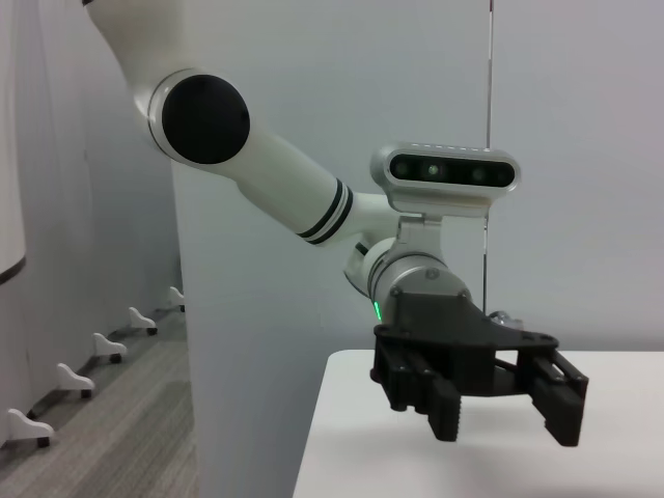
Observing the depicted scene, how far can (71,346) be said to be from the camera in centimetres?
255.7

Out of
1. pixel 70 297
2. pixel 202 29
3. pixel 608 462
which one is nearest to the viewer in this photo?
pixel 608 462

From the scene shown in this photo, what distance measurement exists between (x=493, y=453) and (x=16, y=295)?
197.3 centimetres

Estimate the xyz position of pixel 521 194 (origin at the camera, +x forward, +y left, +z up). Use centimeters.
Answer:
(81.6, -23.6, 7.3)

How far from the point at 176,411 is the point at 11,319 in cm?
62.7

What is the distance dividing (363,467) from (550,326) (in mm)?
403

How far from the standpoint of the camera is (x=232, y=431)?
3.074ft

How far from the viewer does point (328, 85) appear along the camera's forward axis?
797 millimetres

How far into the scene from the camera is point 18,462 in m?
1.882

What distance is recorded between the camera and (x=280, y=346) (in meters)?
0.897

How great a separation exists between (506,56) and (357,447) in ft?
1.624

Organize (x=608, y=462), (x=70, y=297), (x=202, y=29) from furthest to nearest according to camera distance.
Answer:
(x=70, y=297)
(x=202, y=29)
(x=608, y=462)

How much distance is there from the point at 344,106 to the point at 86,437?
1675mm

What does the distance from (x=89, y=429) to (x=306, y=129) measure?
1674 mm

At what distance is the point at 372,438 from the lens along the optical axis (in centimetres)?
61.7

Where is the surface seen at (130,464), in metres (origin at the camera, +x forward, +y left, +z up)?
(1.865, 0.614, -0.629)

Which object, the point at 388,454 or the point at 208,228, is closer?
the point at 388,454

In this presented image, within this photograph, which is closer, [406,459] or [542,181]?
[406,459]

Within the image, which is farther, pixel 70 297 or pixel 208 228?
pixel 70 297

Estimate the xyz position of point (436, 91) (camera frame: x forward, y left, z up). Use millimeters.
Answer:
(789, -121, 199)

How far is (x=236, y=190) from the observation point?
845mm

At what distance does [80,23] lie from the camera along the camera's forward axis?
8.581 feet

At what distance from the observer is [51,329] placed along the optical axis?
2390 millimetres
